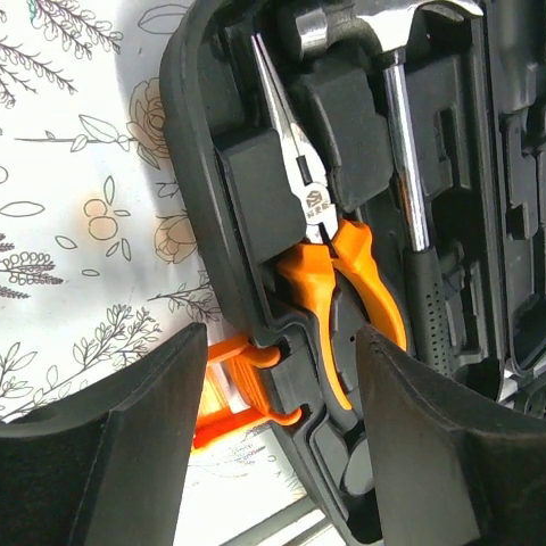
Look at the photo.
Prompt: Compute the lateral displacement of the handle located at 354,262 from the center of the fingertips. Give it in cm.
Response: right: 2.9 centimetres

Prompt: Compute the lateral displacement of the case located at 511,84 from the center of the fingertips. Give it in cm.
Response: right: 12.9 centimetres

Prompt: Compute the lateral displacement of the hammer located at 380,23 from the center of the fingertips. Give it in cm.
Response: right: 3.5 centimetres

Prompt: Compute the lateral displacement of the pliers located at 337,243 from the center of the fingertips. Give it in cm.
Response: right: 2.2 centimetres

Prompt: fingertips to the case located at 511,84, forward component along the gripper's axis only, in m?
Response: about 0.160 metres

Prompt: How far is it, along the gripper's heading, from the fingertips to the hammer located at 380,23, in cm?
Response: about 8.5 centimetres

